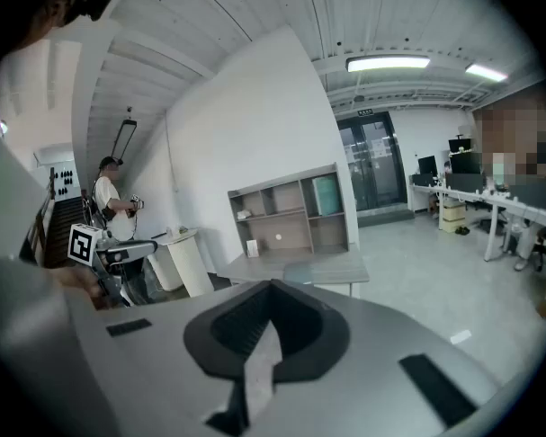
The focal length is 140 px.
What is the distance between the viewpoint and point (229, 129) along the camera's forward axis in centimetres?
109.7

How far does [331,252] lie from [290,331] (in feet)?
3.140

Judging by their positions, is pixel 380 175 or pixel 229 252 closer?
pixel 229 252

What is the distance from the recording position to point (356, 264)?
0.708 m

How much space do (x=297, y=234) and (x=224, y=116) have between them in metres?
1.313

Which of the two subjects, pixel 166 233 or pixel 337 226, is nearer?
pixel 337 226

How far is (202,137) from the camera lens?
1234 millimetres

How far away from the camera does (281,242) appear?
1.208 m

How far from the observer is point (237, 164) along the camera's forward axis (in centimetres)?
116.4

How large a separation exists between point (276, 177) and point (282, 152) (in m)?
0.205

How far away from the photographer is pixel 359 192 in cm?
296.9

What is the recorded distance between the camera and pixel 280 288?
9.3 centimetres

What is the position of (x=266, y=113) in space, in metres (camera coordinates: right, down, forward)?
(-0.049, -0.858, 0.939)

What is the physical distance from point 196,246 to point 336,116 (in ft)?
12.395

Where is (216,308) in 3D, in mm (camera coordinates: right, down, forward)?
(-32, 52, 66)

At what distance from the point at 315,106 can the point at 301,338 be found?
1200 mm

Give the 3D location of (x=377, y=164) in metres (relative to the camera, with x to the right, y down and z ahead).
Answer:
(2.490, -1.274, 2.632)

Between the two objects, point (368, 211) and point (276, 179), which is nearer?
point (276, 179)

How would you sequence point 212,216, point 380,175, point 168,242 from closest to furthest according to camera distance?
point 168,242, point 212,216, point 380,175

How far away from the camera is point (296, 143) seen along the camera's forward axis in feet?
3.053

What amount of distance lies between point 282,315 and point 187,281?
1571 millimetres

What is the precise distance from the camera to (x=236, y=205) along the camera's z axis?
119.9 cm

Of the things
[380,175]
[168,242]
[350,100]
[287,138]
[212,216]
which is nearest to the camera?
[287,138]
